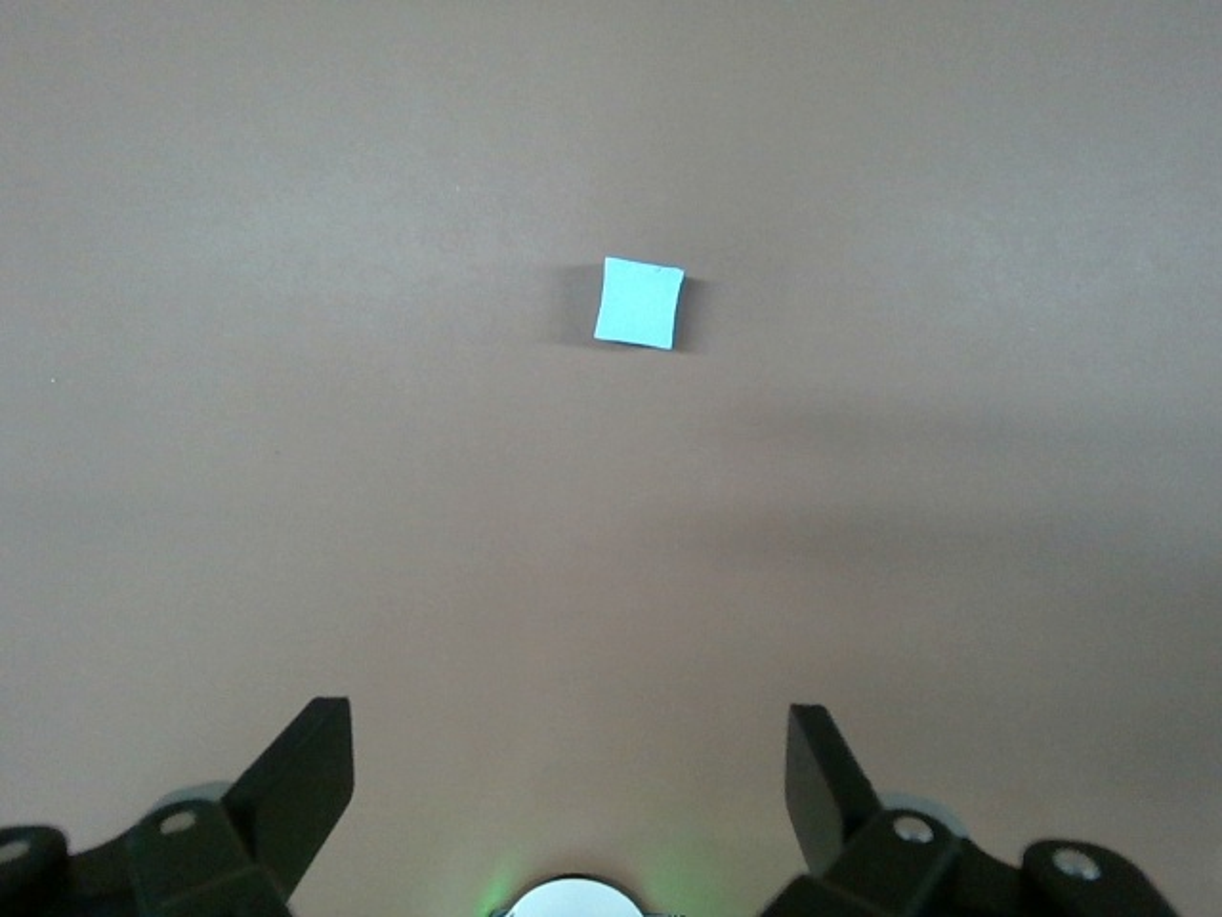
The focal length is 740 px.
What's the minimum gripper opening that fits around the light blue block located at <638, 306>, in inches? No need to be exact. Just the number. 2
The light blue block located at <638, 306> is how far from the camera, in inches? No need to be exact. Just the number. 21
